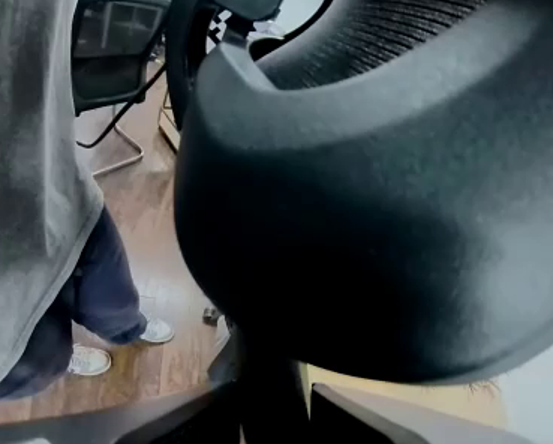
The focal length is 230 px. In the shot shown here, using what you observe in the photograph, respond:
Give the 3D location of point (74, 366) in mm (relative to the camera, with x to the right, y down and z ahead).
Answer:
(-701, 444, 509)

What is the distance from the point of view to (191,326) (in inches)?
33.75

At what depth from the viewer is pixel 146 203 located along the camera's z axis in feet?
3.80

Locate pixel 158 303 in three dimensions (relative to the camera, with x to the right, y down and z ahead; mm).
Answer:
(-509, 328, 854)

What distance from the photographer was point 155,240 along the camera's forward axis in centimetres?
104.2

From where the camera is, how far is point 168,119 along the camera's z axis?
1.52 m

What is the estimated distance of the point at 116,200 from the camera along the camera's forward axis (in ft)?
3.53

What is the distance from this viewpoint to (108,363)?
0.59 meters

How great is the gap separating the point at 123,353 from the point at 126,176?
979 millimetres

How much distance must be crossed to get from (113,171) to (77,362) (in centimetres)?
104.1

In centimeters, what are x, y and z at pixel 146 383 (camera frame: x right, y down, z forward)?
(-49.3, 56.7, 62.6)

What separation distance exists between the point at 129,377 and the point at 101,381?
10.7 cm

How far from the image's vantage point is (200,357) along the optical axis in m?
0.79

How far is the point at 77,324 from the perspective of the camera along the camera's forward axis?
63.5 cm

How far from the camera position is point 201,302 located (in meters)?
0.95
